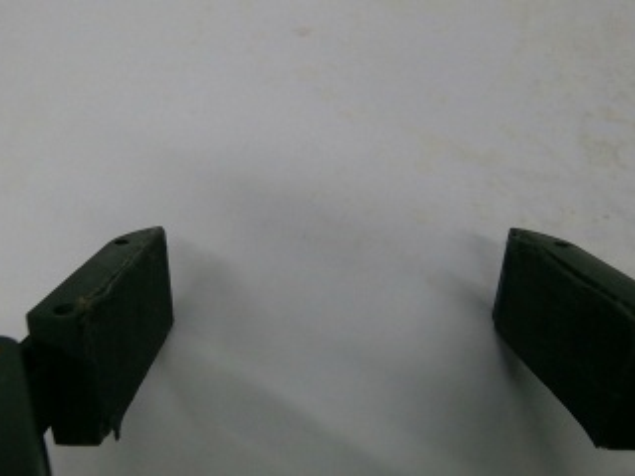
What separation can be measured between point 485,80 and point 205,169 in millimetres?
96

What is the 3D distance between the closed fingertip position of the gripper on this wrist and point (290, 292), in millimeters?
13

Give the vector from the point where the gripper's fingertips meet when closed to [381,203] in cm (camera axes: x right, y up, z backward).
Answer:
(1.5, 1.6, -1.0)

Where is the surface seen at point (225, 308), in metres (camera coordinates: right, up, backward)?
(-0.023, -0.018, -0.107)

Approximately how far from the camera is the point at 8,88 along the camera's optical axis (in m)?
0.137

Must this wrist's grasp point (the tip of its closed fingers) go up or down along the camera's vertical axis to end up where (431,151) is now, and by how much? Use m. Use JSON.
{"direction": "up", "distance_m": 0.032}

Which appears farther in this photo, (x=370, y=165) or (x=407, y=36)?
(x=407, y=36)

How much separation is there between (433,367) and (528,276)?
0.033 meters

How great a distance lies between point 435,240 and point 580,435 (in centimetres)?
5.3

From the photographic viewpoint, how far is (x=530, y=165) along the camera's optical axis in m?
0.130

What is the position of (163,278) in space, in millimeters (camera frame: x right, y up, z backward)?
(-32, -8, -87)

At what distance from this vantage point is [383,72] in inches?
5.71

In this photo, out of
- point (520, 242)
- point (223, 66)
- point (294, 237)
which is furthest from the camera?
point (223, 66)

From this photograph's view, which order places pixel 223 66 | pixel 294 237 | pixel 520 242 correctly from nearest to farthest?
pixel 520 242 → pixel 294 237 → pixel 223 66

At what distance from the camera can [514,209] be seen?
123 millimetres

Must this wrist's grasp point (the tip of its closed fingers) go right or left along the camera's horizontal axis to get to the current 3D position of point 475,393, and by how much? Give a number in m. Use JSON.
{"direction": "right", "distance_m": 0.033}

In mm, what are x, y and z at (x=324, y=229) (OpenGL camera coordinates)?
(2, 2, -118)

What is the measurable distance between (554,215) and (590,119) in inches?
1.57

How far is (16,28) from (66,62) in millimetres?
28

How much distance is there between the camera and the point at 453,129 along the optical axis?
135 millimetres

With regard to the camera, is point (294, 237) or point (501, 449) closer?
point (501, 449)

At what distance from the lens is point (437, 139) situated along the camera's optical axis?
0.436 ft

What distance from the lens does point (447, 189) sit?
12.5 cm

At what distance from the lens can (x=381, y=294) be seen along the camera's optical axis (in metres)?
0.110

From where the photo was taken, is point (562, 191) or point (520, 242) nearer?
point (520, 242)

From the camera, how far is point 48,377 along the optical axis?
0.201ft

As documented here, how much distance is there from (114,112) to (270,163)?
5.5 cm
